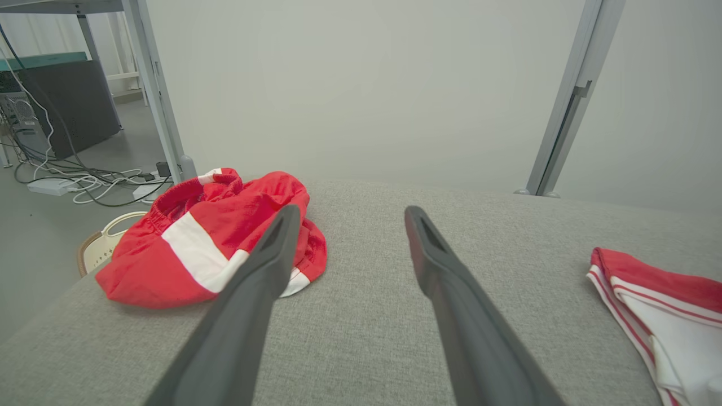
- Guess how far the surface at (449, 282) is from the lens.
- 7.2 centimeters
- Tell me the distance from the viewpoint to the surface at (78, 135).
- 143.5 centimeters
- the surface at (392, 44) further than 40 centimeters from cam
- yes
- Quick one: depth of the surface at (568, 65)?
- 55.1 centimeters
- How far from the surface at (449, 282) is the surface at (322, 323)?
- 16.3 centimeters
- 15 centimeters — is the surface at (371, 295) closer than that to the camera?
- no
